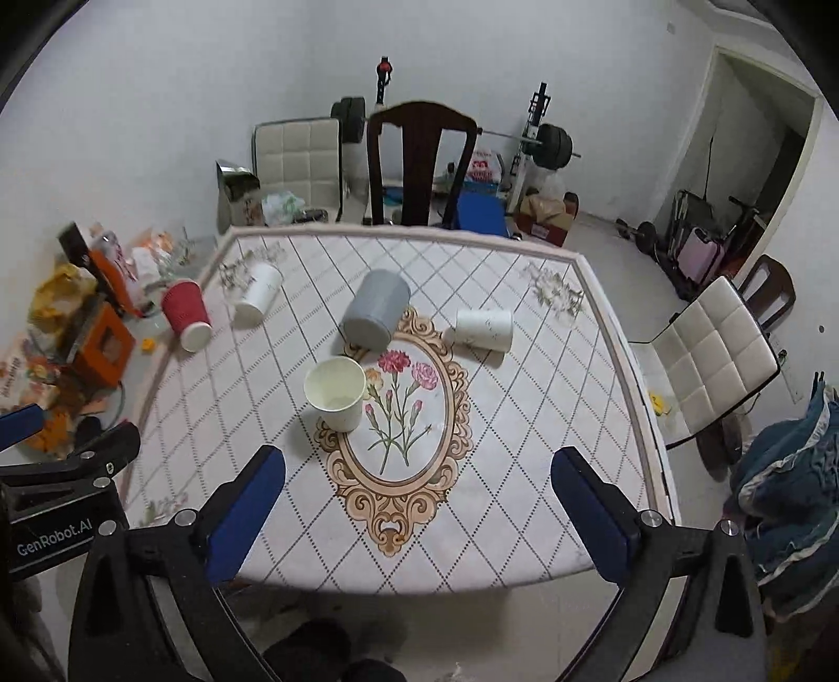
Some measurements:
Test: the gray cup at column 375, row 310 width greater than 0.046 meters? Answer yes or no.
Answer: yes
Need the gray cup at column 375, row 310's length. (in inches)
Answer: 5 inches
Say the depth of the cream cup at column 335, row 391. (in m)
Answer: 0.39 meters
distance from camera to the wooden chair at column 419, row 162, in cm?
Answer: 109 centimeters
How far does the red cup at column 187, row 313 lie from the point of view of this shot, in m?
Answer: 0.43 meters
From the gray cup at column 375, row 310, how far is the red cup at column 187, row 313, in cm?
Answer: 32 centimeters
